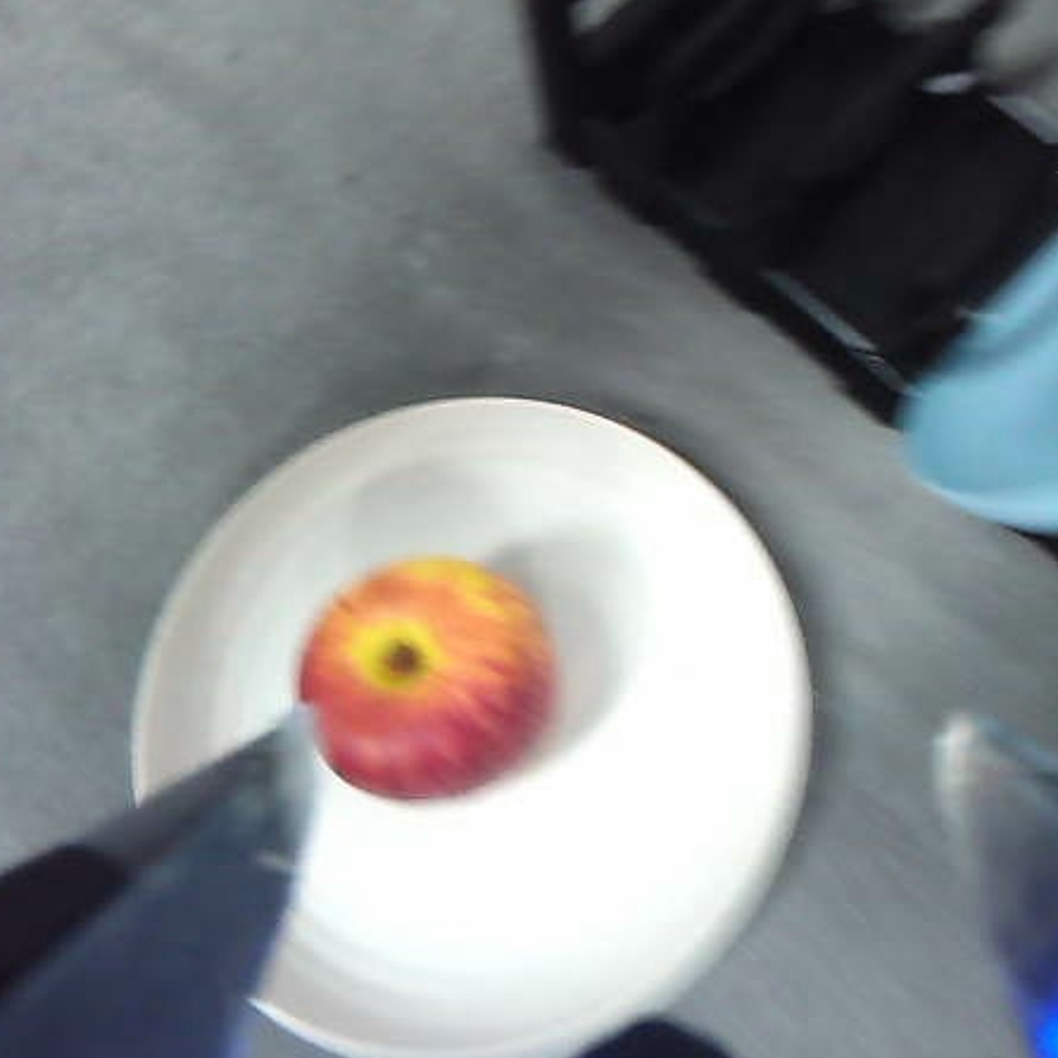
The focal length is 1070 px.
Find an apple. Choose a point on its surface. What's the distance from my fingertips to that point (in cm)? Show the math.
Where the fingertips would meet: at (636, 745), depth ≈ 13.4 cm
Apple: at (431, 659), depth ≈ 27.9 cm
Ahead = object depth − fingertip depth = 27.9 − 13.4 = 14.5 cm
Right of the fingertips ≈ -5.3 cm
Down from the fingertips ≈ 0.6 cm
Straight-line distance = √(ahead² + right² + down²) = √(14.5² + (-5.3)² + 0.6²) = 15.4 cm
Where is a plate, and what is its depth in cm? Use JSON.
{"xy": [479, 933], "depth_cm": 32.3}
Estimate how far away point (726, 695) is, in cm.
33.5
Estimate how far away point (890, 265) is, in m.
0.358
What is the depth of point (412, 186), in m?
0.390
